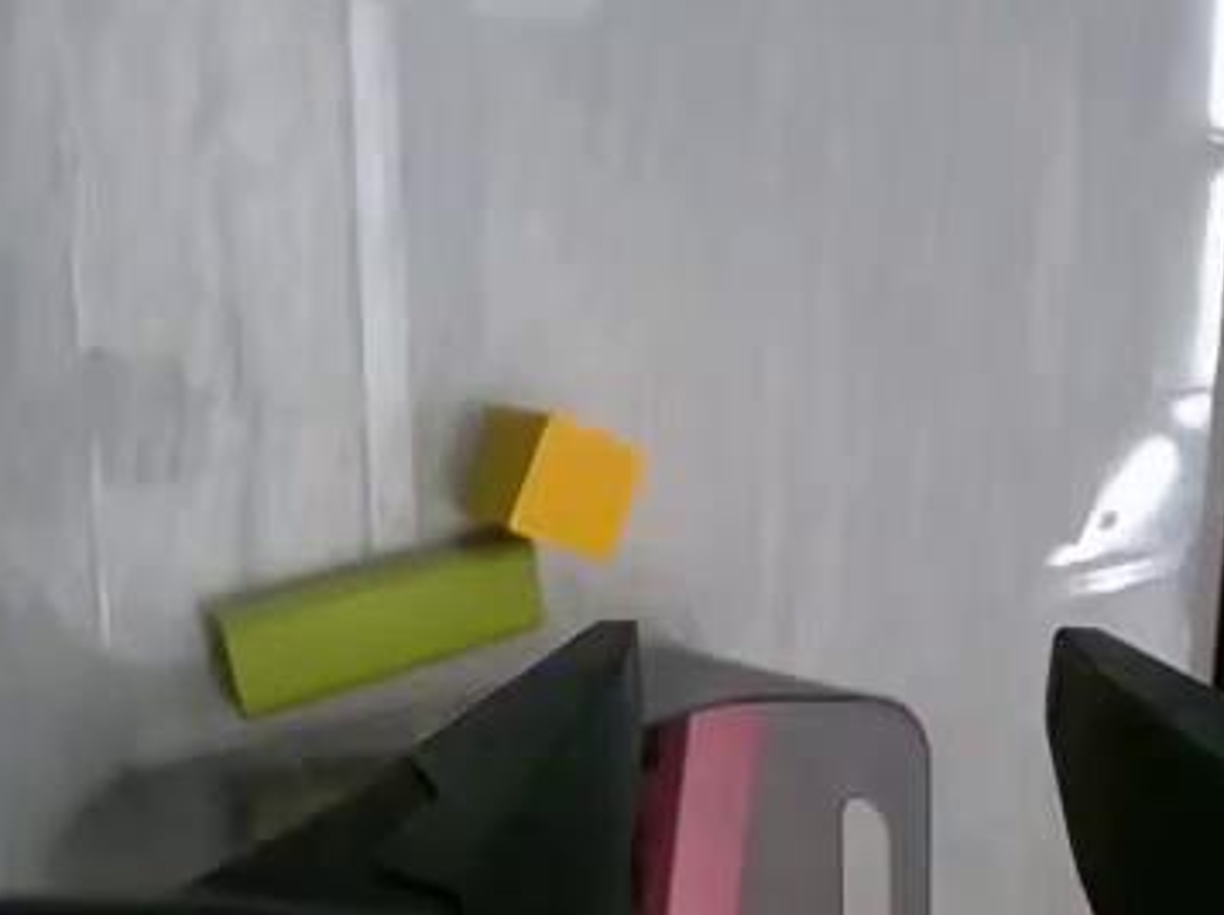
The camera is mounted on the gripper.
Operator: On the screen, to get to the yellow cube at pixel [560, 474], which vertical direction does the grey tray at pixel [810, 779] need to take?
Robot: up
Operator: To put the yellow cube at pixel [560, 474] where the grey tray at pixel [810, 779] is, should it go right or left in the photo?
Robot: right
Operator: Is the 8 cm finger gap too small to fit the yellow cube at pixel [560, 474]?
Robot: no
